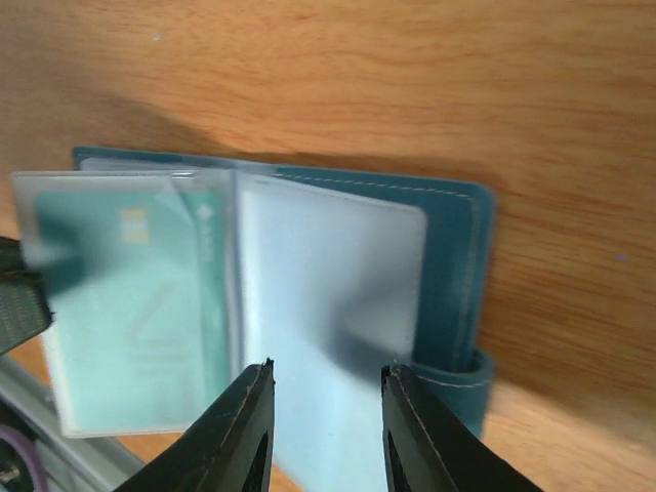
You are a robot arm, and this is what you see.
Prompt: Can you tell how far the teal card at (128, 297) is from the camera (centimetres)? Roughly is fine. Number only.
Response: 13

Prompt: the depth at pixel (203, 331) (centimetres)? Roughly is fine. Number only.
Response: 14

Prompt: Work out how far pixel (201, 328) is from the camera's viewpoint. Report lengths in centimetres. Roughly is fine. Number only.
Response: 14

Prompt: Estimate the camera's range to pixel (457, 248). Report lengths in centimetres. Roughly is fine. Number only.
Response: 9

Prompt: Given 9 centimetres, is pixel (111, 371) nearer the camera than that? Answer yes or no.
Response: No.

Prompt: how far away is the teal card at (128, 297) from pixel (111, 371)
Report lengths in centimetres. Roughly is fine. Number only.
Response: 3

